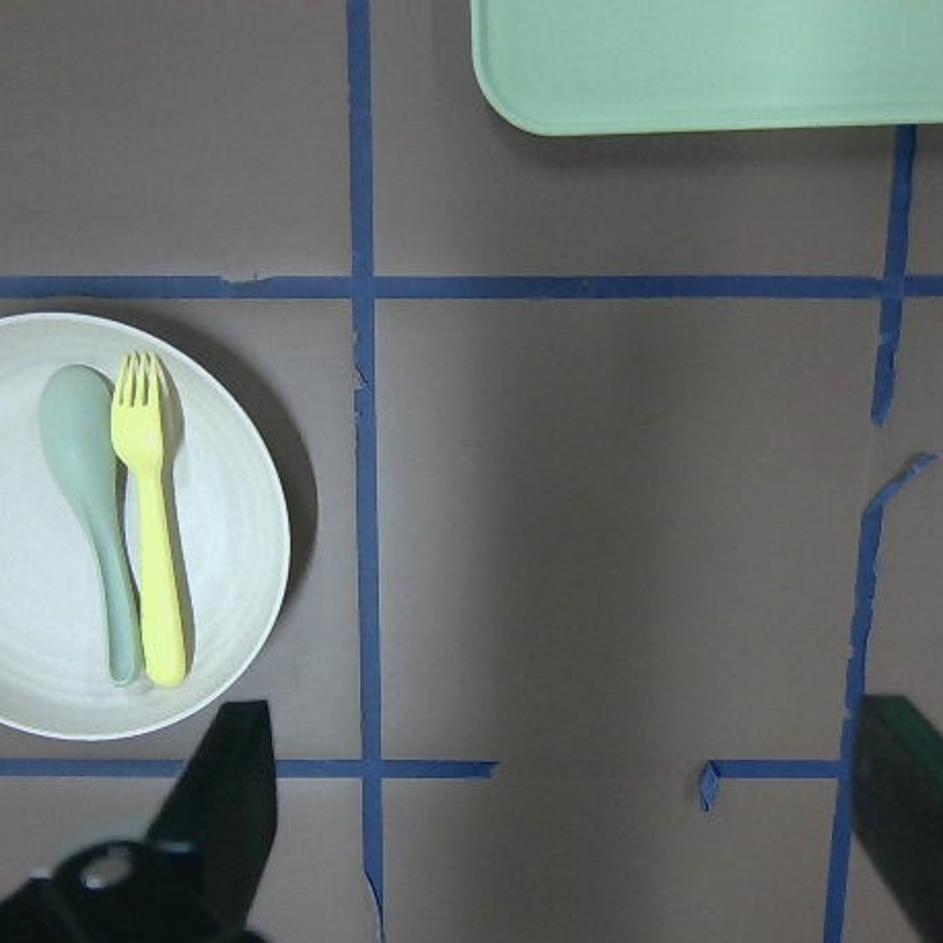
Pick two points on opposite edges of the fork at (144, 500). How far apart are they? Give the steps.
Actual size ≈ 15.4 cm
Opposite edges: (134, 352), (158, 683)
Apparent size = √((158 − 134)² + (683 − 352)²) = 332 px
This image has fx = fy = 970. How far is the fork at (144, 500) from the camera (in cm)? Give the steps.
Depth = focal length × actual size ÷ apparent size = 970 × 15.4 ÷ 332 = 45.0 cm
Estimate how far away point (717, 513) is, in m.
0.456
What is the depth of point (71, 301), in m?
0.438
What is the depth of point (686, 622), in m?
0.468
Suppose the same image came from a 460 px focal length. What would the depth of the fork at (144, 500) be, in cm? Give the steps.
Depth = focal length × actual size ÷ apparent size = 460 × 15.4 ÷ 332 = 21.3 cm
